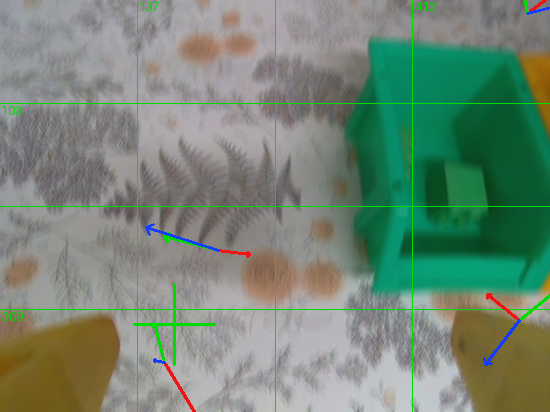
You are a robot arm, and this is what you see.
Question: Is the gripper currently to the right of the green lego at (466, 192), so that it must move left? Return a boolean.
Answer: false

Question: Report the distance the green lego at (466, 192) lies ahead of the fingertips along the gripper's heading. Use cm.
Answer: 16.8

